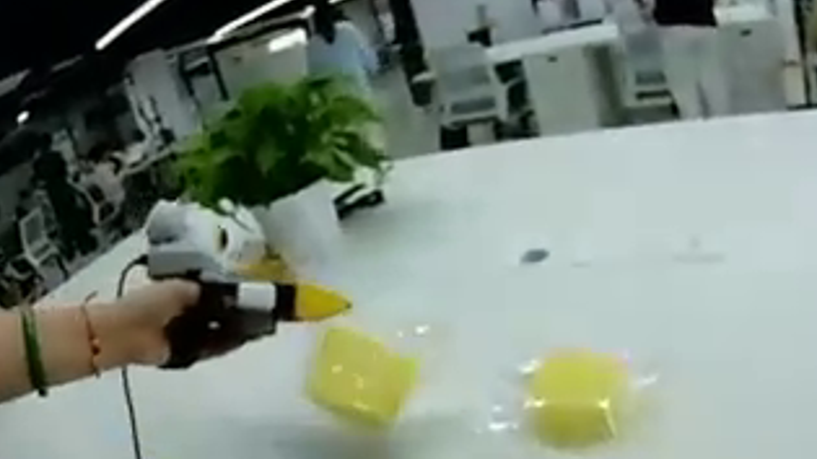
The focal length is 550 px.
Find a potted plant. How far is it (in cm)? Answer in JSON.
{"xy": [286, 149], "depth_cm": 86.8}
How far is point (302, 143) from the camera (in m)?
0.878
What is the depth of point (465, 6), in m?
5.628
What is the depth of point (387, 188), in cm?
126.1
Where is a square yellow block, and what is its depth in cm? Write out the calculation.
Pixel: (361, 377)
Opposite edges: (314, 354), (406, 401)
Apparent span = sqrt((406 - 314)^2 + (401 - 354)^2) = 103 px
Actual span: about 9.2 cm
Depth = focal length * actual span / apparent span = 550 * 9.2 / 103 = 49.1 cm
